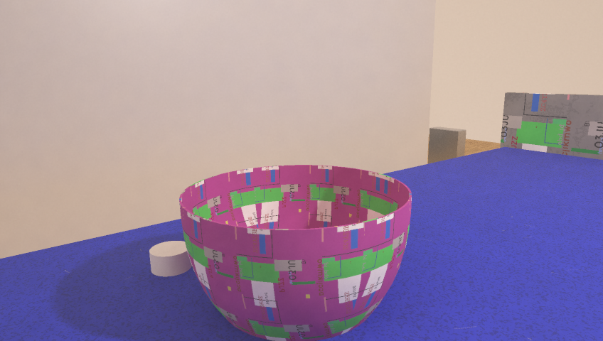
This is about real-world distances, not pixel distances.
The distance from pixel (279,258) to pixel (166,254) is 19.0 cm.
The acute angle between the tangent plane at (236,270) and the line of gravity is 8°.
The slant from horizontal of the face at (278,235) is 89°.
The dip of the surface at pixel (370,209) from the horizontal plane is 82°.
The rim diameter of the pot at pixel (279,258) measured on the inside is 18.6 cm.
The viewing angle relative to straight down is 77°.
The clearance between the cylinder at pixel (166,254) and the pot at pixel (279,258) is 3.9 cm.
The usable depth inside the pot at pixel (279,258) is 9.1 cm.
